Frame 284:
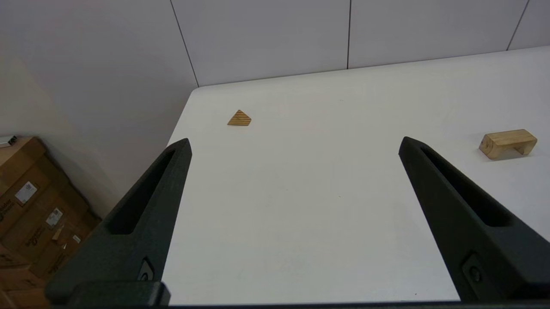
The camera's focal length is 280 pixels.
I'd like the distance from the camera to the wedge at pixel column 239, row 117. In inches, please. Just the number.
23.6

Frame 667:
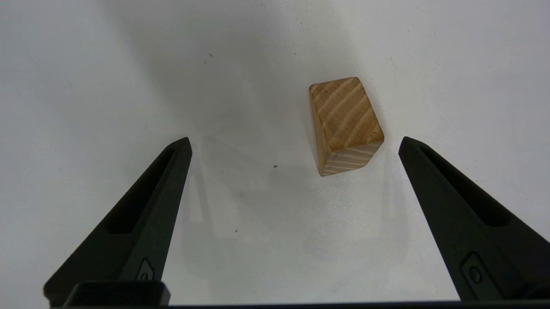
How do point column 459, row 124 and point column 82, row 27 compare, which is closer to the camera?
point column 82, row 27

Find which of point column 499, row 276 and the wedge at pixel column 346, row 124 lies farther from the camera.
wedge at pixel column 346, row 124

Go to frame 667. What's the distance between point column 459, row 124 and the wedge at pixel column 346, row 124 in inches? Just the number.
3.0

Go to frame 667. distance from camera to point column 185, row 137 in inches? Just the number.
5.2

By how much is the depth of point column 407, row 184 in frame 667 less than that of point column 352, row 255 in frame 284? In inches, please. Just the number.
7.0

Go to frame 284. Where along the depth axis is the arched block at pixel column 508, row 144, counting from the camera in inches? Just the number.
16.2

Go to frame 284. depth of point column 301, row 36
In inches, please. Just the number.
26.5

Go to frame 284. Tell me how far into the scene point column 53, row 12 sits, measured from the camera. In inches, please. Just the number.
24.6

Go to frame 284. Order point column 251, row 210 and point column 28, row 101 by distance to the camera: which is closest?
point column 251, row 210

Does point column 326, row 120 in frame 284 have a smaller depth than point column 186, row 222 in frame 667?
No

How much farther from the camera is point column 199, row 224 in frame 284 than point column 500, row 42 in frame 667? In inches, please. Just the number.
10.3

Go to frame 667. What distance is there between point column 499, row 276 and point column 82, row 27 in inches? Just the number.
6.4

